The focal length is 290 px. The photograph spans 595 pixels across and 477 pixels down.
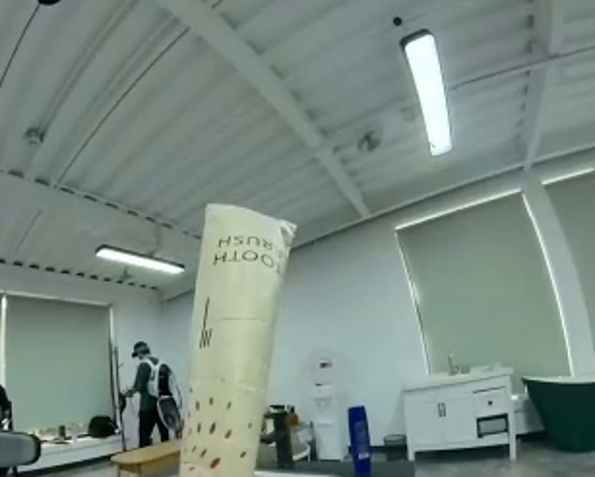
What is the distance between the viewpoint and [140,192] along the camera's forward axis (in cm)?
265.5

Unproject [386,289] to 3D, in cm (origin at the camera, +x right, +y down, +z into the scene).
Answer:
(108.1, 57.5, 357.2)

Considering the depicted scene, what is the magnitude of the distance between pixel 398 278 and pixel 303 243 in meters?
1.266

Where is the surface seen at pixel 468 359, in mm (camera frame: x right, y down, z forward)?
(1921, 1172, 2956)

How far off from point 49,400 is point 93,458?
3.620 feet

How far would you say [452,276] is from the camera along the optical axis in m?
3.341

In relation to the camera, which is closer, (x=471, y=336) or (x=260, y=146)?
(x=260, y=146)

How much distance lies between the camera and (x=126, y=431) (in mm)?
3168

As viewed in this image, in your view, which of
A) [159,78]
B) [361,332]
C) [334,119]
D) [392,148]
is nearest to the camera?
[159,78]

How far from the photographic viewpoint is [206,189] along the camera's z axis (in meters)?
2.917

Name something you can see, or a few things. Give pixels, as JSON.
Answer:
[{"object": "long tan toothbrush box", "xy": [221, 433]}]

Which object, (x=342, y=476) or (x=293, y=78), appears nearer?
(x=342, y=476)

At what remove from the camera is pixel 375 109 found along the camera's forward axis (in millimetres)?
2521

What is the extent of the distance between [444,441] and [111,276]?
4.978 meters

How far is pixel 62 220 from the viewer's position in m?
2.559

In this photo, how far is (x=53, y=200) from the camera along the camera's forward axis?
208.4 cm

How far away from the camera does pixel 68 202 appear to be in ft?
7.263

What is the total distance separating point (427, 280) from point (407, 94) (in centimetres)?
198.5
